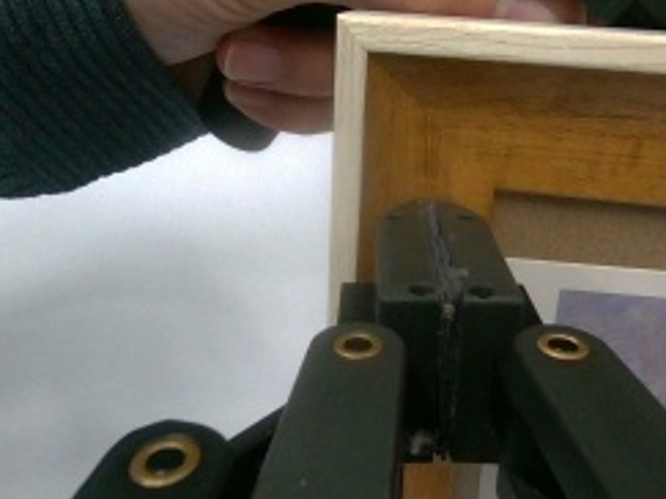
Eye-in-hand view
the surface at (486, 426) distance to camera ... 0.080 metres.
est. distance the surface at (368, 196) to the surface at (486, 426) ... 0.038 metres.
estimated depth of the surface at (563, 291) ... 0.092 metres.
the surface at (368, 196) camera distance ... 0.094 metres.
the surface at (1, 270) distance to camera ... 0.346 metres.
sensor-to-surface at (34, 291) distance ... 0.332 metres.
